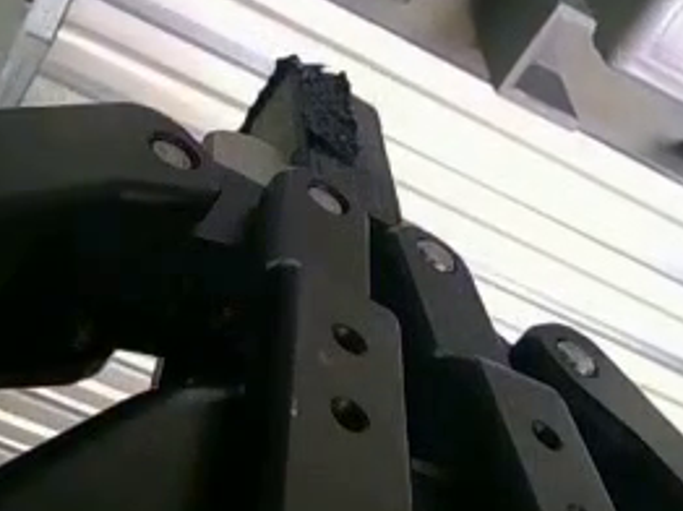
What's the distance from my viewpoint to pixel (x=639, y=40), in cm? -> Roughly 22.6 cm from the viewpoint.
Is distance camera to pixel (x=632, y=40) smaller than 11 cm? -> No
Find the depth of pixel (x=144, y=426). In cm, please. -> Around 8.1 cm.
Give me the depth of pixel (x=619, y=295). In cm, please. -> It's roughly 45.4 cm from the lens.
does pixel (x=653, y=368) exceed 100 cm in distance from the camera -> No
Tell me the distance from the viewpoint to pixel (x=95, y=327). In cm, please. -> It's 11.0 cm away.
